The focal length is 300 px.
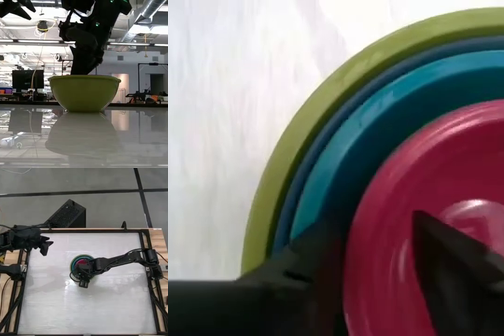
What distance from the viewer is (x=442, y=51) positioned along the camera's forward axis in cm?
10.5

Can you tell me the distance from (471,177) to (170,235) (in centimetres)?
16.3

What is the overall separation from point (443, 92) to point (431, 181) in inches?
1.27

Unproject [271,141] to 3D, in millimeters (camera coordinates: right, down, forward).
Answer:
(-40, -16, 188)

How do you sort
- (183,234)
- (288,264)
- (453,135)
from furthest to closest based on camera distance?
(183,234) → (453,135) → (288,264)

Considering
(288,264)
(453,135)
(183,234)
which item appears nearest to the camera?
(288,264)

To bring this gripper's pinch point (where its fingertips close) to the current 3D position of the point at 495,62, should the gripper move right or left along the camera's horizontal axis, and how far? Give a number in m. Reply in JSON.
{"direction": "right", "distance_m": 0.039}

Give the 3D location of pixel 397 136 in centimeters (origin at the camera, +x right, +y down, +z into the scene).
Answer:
(2.2, -1.1, 10.9)

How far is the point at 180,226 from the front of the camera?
0.581 feet

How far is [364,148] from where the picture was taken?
10.4 cm

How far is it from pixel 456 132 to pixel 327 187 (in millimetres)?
46

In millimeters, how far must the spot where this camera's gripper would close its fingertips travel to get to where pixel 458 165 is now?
37

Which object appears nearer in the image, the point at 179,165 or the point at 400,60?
the point at 400,60

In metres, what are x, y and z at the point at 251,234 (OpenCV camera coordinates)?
(-0.029, 0.023, 0.106)

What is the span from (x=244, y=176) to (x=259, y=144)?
0.069 ft

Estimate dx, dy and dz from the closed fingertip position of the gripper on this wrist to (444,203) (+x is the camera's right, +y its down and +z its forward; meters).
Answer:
(0.028, -0.005, 0.010)

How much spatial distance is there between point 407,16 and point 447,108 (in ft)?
0.42

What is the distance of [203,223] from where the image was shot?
7.00 inches

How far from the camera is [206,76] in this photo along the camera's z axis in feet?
0.64

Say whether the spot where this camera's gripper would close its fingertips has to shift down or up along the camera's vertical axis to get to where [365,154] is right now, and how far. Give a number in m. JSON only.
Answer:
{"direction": "up", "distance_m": 0.024}

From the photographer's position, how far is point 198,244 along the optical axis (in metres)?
0.17

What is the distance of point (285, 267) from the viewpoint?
0.215 ft

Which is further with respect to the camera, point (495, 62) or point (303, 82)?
point (303, 82)

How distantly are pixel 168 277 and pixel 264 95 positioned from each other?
120mm

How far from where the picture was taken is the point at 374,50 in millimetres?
108

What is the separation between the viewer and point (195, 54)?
19.8 centimetres

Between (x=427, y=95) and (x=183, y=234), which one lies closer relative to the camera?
(x=427, y=95)
